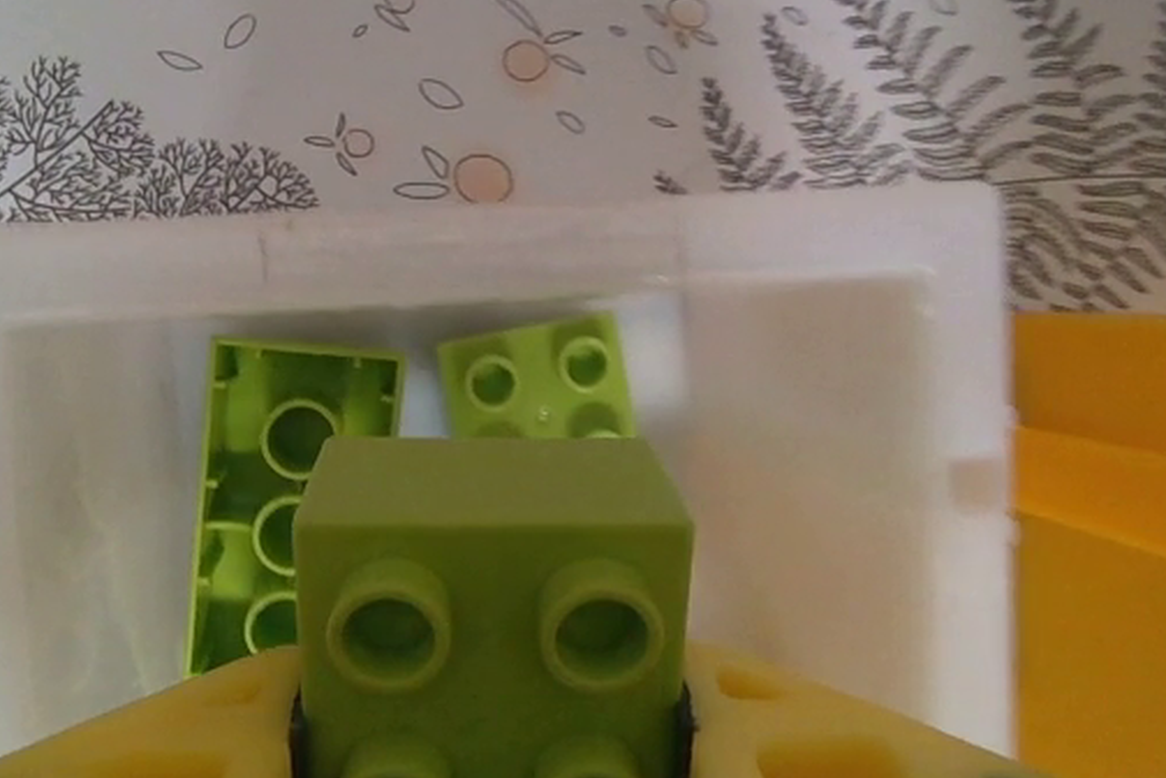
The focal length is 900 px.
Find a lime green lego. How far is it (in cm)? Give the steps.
Pixel: (493, 582)
Opposite edges: (301, 678), (681, 678)
Size in pixels = 681 - 301 = 380 px
True size ~ 3.1 cm
Distance from the camera = focal length * true size / size in pixels = 900 * 3.1 / 380 = 7.3 cm
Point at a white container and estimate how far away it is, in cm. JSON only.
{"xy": [817, 336], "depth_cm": 12.5}
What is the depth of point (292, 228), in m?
0.093
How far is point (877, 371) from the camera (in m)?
0.111
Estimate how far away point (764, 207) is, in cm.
9.9
